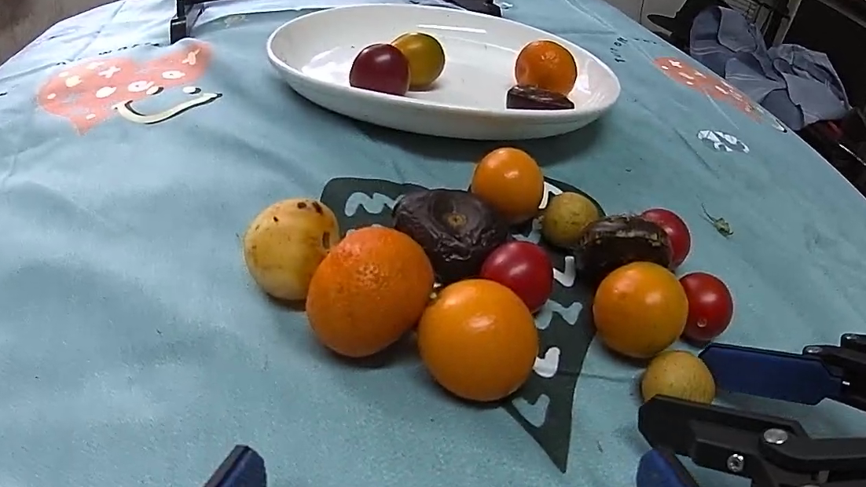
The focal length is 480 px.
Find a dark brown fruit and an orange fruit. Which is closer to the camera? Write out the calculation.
Dark brown fruit: pixel (613, 242), depth ≈ 18.0 cm
Orange fruit: pixel (372, 285), depth ≈ 14.2 cm
Depths: 14.2 < 18.0
Closer to the camera: orange fruit
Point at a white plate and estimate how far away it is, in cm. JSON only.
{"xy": [316, 47], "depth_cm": 32.4}
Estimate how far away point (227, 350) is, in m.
0.15
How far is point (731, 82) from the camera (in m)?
0.90
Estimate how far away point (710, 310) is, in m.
0.18
